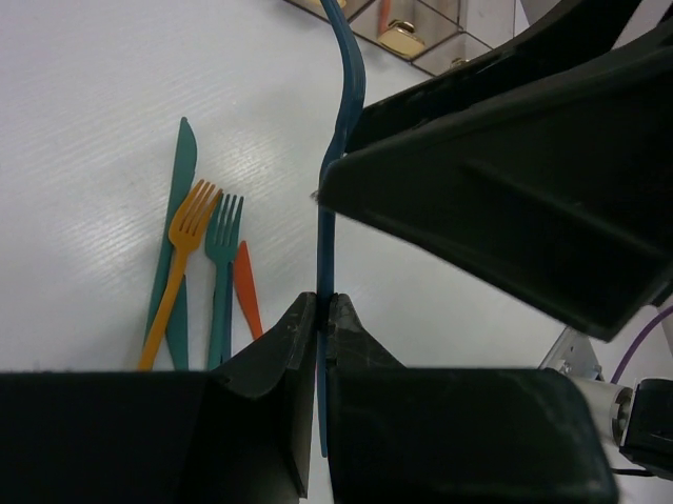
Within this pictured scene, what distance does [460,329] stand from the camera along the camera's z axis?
0.422 metres

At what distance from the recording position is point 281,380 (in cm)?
7.2

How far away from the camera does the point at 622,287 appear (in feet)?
0.320

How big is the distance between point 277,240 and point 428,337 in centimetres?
18.1

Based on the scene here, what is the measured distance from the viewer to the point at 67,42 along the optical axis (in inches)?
9.57

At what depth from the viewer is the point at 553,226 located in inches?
3.86

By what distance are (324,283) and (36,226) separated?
0.191 meters

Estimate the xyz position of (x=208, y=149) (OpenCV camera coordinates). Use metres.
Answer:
(-0.089, -0.071, 0.286)

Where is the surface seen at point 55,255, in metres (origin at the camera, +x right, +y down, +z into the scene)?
(-0.162, 0.002, 0.235)

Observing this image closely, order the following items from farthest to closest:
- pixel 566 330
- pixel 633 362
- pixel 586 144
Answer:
pixel 633 362, pixel 566 330, pixel 586 144

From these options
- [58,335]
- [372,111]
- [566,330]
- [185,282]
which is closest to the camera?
[372,111]

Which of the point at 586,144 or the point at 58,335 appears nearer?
the point at 586,144

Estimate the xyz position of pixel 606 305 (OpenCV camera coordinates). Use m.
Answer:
(0.066, 0.013, 0.099)

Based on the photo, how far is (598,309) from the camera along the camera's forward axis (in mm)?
100

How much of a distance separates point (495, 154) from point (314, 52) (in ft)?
0.939

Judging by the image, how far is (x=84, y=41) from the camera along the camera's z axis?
0.813ft

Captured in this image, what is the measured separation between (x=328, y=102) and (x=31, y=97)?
203 mm

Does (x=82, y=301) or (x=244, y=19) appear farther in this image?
(x=244, y=19)

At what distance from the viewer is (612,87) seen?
0.084m

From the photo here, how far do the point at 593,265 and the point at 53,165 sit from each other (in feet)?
0.886

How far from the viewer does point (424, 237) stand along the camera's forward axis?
0.104 meters

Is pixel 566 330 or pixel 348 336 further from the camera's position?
pixel 566 330

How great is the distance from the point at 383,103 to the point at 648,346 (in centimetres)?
74.2
